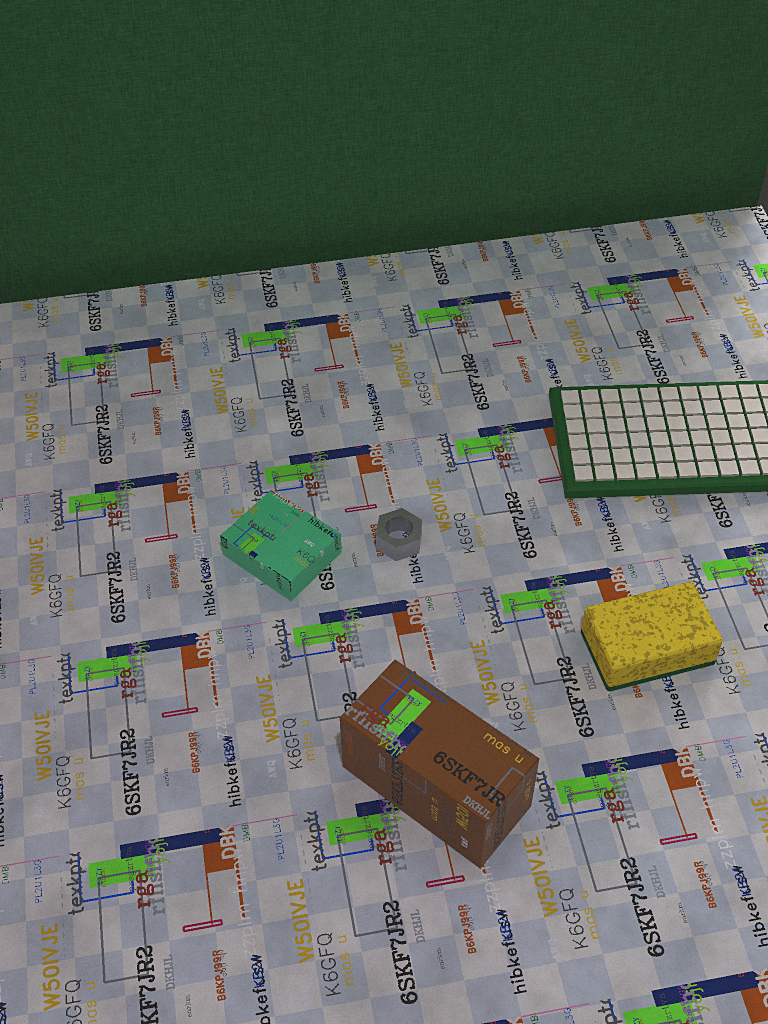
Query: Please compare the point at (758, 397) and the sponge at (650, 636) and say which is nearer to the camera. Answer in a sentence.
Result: It looks like the sponge at (650, 636) is nearer.
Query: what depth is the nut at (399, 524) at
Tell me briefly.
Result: Estimated at 1.21 meters.
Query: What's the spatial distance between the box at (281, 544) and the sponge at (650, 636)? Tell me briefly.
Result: approx 0.32 meters
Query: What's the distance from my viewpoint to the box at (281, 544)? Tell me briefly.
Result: Roughly 1.17 meters from the viewpoint.
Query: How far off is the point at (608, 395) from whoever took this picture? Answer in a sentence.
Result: It's 1.29 meters away.
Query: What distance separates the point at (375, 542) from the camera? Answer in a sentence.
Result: That's 1.21 meters.
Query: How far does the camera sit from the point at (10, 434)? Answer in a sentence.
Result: The depth is 1.29 meters.
